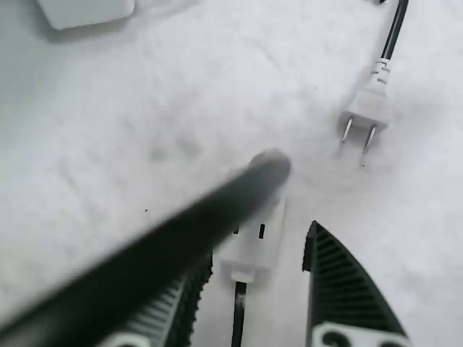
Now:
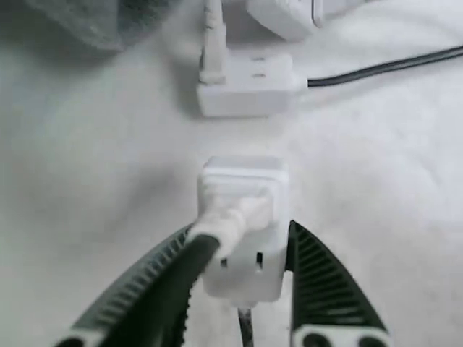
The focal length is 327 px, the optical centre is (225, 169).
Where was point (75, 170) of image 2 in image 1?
out of view
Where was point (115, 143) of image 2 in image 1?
out of view
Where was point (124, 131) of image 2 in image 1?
out of view
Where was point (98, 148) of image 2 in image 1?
out of view
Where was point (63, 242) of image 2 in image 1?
out of view
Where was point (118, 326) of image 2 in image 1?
on the gripper
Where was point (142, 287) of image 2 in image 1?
on the gripper
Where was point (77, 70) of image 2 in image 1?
out of view
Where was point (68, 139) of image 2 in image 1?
out of view
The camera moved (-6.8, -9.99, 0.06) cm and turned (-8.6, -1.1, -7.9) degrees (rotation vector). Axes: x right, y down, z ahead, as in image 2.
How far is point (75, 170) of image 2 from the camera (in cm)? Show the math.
Same point in image 1: out of view, so can't triangulate
Estimated depth ≈ 18.8 cm
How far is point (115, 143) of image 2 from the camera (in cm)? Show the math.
Same point in image 1: out of view, so can't triangulate
Estimated depth ≈ 18.6 cm
